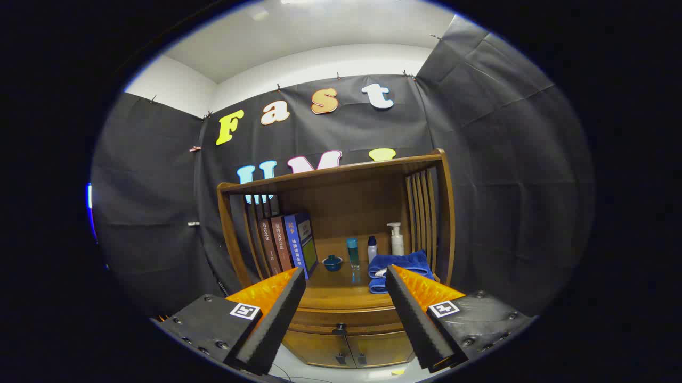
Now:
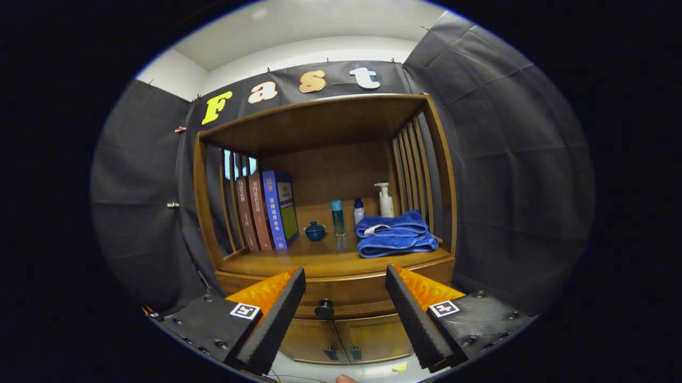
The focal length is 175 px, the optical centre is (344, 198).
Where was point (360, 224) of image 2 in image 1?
[372, 264]
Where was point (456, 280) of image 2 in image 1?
hidden
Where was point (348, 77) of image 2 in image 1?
[360, 96]
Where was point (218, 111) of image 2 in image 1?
[232, 132]
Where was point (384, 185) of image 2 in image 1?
[396, 225]
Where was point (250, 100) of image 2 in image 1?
[263, 121]
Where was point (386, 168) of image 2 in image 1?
[399, 205]
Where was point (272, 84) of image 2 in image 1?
[283, 103]
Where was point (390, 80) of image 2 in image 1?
[403, 97]
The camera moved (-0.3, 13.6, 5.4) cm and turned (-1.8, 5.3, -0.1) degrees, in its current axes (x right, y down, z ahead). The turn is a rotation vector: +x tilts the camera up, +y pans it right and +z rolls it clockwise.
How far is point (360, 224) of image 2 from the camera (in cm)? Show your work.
Match in image 1: (372, 264)
Lens distortion: too large to triangulate
Estimated depth ≈ 42.2 cm
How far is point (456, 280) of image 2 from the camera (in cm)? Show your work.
Match in image 1: hidden, so can't triangulate
Estimated depth ≈ 83.1 cm
